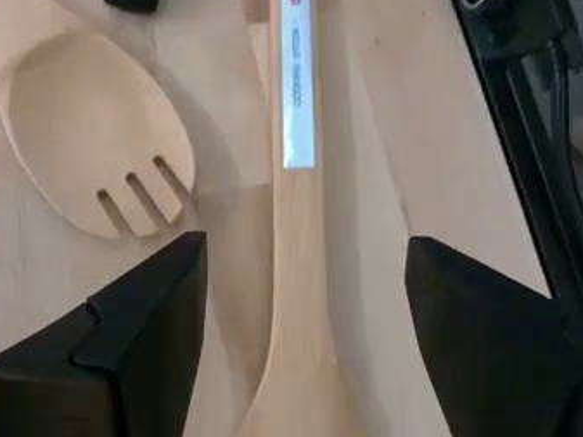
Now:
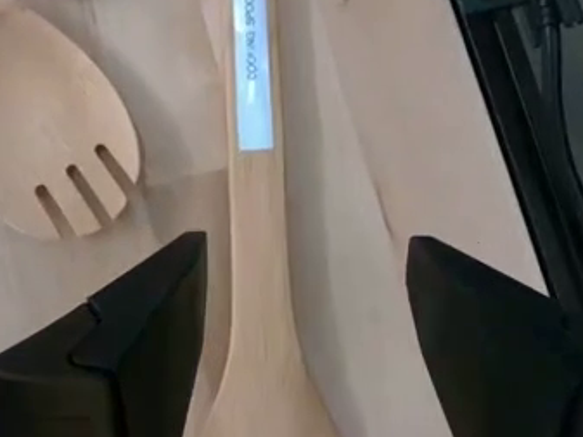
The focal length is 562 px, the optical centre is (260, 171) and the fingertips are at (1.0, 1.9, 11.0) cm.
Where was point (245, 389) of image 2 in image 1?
[284, 387]
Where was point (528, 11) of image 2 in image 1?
[539, 59]
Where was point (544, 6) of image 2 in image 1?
[554, 54]
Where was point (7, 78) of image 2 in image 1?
[77, 92]
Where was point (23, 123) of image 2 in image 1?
[89, 133]
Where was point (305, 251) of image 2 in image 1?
[340, 261]
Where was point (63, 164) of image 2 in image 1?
[123, 172]
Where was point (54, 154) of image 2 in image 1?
[116, 162]
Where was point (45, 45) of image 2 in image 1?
[113, 66]
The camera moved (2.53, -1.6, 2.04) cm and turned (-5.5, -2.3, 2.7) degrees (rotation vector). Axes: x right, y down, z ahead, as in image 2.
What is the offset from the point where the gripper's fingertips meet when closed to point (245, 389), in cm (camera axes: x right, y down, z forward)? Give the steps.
In image 1: (284, 387)
Lens distortion: small
Without the rotation = (284, 387) rotated by (5.5, 2.3, -2.7) degrees = (314, 326)
Shift in x = 314 - 245 = 69 px
Pixels from centre = 314 - 260 = 54 px
Depth = (focal length · move right - pixels from centre · move ahead) / shift = (562 · 2.53 - 54 · 2.04) / 69 = (1421.86 - 110.16) / 69 = 1311.7 / 69 = 19.0 cm
Right of the camera = (x - centre x) · depth / focal length = (245 - 260) · 19.0 / 562 = -0.5 cm
Down from the camera = (y - centre y) · depth / focal length = (389 - 171) · 19.0 / 562 = 7.4 cm
Offset = (right, down, depth) - fingertips = (-0.5, 7.4, 19.0) - (1.0, 1.9, 11.0) = (-1.5, 5.5, 8.0) cm
If I closed now, would that point be between the fingertips? no
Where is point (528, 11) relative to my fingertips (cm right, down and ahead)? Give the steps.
In image 1: (539, 59)
Lens distortion: small
Without the rotation = (539, 59) rotated by (5.5, 2.3, -2.7) degrees = (568, -16)
Shift in x = 568 - 528 = 40 px
Pixels from centre = 568 - 260 = 308 px
Depth = (focal length · move right - pixels from centre · move ahead) / shift = (562 · 2.53 - 308 · 2.04) / 40 = (1421.86 - 628.32) / 40 = 793.54 / 40 = 19.8 cm
Right of the camera = (x - centre x) · depth / focal length = (528 - 260) · 19.8 / 562 = 9.4 cm
Down from the camera = (y - centre y) · depth / focal length = (11 - 171) · 19.8 / 562 = -5.6 cm
Offset = (right, down, depth) - fingertips = (9.4, -5.6, 19.8) - (1.0, 1.9, 11.0) = (8.4, -7.5, 8.8) cm
If I closed now, would that point be between the fingertips? no
